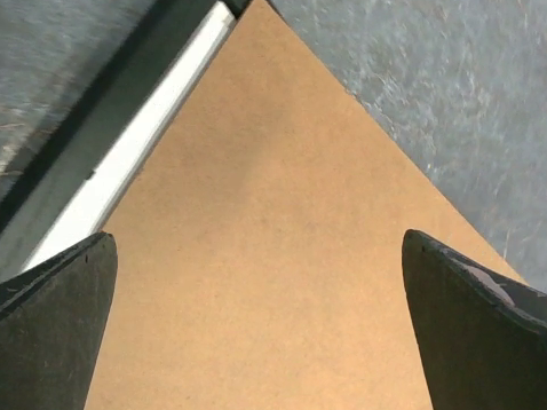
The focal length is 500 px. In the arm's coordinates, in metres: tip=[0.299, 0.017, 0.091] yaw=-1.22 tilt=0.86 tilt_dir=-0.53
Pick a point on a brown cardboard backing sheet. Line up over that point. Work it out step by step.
Brown cardboard backing sheet: pixel (260, 360)
Where the gripper would land: (134, 175)
Error right in the picture ≈ 0.057 m
Error up in the picture ≈ -0.121 m
Picture right, in the arm's axes = (cos(yaw), sin(yaw)) = (cos(-1.22), sin(-1.22)) = (0.344, -0.939)
Picture up, in the arm's axes = (-sin(yaw), cos(yaw)) = (0.939, 0.344)
Move = error right · picture right + error up · picture up = 0.057 · (0.344, -0.939) + (-0.121) · (0.939, 0.344) = (-0.094, -0.095) m
Target = tip + move = (0.299, 0.017) + (-0.094, -0.095) = (0.205, -0.078) m
Distance to move = √((-0.094)² + (-0.095)²) = 0.134 m
Lined up to begin with (within 0.02 m)? 0.134 ≥ 0.02, so no
